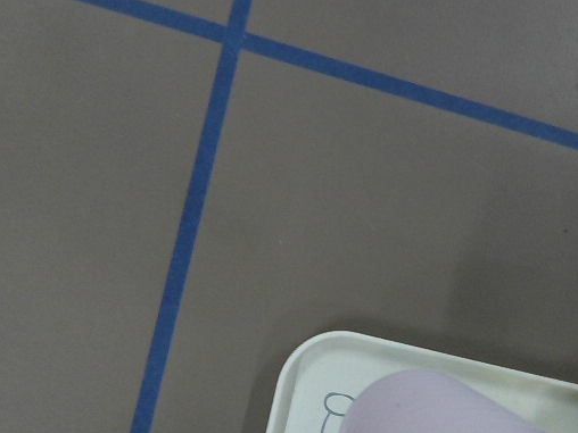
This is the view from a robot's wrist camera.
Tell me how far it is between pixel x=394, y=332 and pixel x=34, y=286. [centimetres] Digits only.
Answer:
19.5
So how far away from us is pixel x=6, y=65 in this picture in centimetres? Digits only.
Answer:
28.4
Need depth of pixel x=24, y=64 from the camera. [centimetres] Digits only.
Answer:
28.5
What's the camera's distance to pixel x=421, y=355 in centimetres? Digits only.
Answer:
29.2
